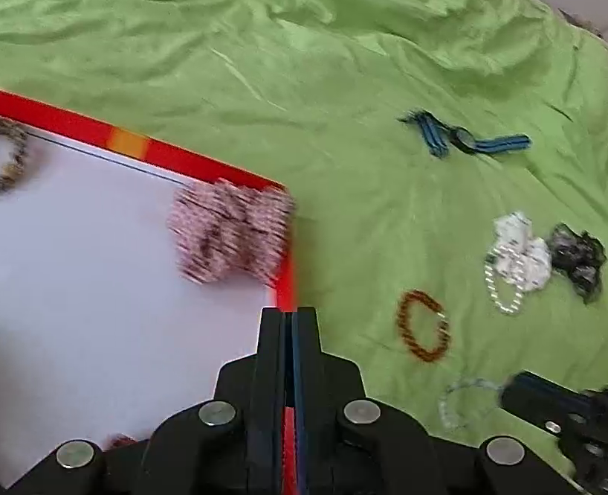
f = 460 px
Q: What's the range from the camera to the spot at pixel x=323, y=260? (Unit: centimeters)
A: about 35.9 centimeters
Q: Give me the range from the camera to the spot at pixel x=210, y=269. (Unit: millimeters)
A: about 272 millimeters
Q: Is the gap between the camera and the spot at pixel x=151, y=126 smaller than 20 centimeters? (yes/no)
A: no
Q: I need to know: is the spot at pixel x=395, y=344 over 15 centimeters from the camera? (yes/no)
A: yes
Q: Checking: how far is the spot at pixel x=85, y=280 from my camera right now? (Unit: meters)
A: about 0.251 meters
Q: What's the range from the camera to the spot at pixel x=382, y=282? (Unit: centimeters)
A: about 37.5 centimeters
